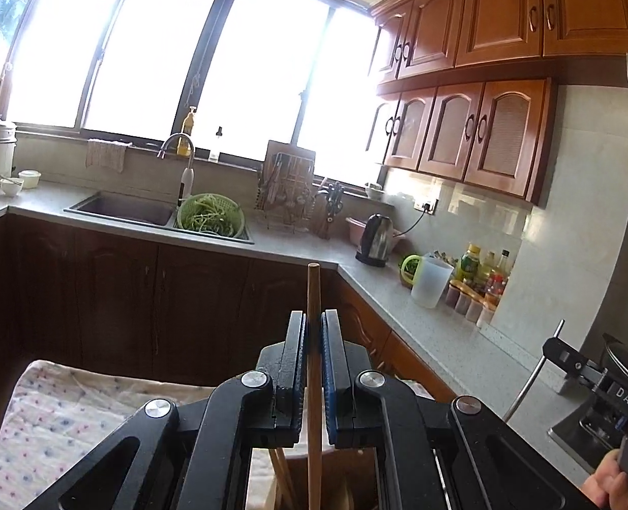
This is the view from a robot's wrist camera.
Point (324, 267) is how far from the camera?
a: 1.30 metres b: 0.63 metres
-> a
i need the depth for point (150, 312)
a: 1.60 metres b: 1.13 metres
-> b
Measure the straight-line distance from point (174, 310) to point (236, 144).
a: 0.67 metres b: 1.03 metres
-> b
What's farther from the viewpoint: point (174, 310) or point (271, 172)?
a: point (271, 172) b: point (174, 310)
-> a
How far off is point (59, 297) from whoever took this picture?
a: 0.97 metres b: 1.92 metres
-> a
